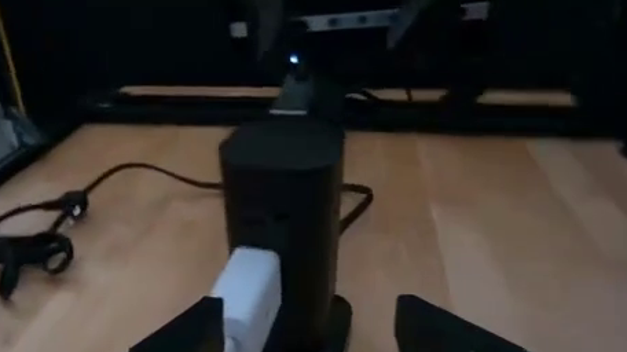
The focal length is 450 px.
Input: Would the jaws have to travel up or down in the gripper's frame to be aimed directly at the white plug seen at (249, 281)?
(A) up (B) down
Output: B
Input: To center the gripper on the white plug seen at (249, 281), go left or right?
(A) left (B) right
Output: A
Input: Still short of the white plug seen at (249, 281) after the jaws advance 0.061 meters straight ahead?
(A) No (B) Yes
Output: B
